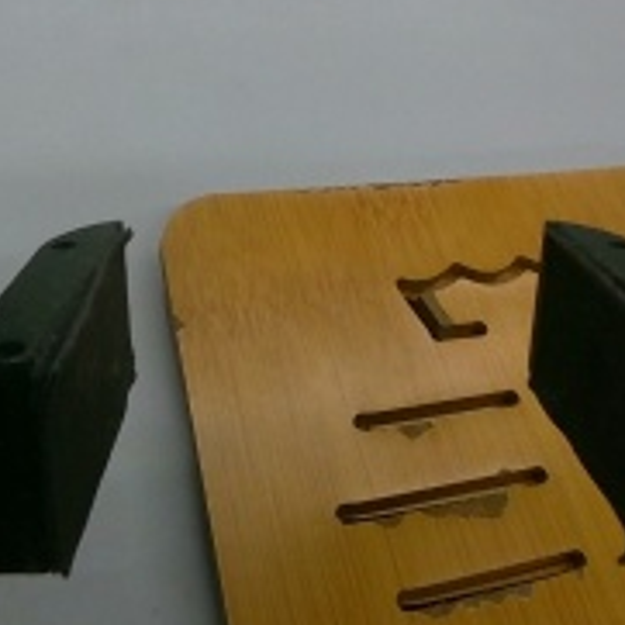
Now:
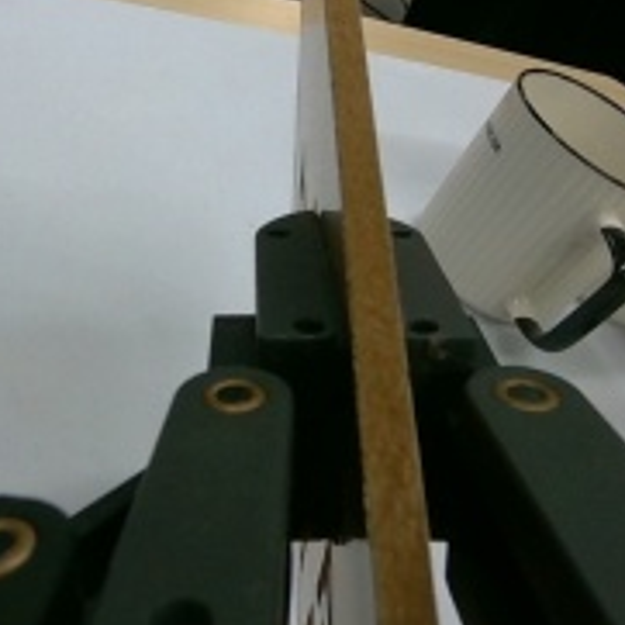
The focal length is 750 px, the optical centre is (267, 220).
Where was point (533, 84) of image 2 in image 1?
out of view
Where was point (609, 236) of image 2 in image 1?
out of view
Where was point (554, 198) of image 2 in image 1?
out of view
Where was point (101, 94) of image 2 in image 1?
out of view
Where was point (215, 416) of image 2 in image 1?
on the gripper
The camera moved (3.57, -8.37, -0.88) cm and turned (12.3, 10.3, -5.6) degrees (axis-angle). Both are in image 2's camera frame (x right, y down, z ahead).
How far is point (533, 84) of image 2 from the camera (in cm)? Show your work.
In image 1: out of view, so can't triangulate
Estimated depth ≈ 35.8 cm
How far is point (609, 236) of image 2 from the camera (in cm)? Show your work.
In image 1: out of view, so can't triangulate
Estimated depth ≈ 30.0 cm
